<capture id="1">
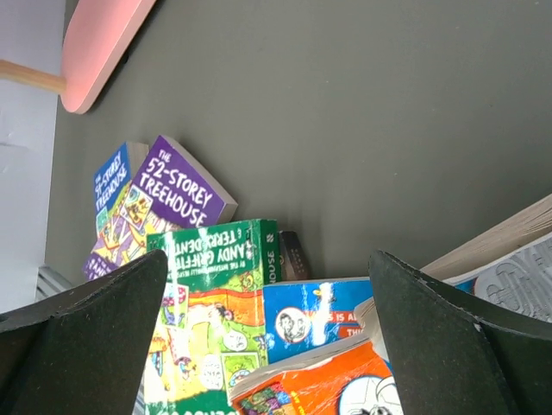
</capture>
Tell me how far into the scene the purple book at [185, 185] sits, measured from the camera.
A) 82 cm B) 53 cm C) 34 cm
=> C)
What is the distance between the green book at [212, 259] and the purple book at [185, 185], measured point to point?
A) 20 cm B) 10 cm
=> B)
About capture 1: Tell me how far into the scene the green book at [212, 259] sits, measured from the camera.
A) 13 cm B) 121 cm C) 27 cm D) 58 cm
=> C)
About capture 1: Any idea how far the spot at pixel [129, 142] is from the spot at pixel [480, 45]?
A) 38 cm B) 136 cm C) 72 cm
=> A)
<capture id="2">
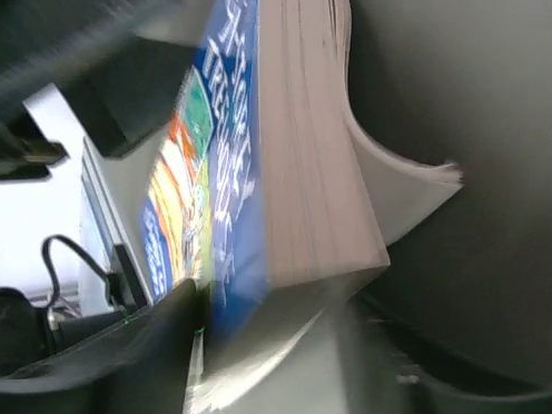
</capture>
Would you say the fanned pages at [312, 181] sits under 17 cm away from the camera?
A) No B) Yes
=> B)
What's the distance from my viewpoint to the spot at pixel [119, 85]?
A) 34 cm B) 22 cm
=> B)
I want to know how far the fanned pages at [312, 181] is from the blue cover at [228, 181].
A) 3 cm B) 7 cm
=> A)
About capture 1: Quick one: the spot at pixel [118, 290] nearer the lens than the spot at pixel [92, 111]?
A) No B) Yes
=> B)
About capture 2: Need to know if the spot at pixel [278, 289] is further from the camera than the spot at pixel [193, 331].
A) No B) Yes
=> A)
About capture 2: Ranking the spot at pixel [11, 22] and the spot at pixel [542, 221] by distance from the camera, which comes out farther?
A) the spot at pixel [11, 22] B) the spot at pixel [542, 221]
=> A)
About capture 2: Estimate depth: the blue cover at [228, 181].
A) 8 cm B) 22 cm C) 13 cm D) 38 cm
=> C)
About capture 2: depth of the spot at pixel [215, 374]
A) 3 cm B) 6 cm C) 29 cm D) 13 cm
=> D)
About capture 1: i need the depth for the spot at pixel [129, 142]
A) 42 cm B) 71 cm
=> A)
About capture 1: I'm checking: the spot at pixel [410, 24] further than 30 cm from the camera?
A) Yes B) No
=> B)
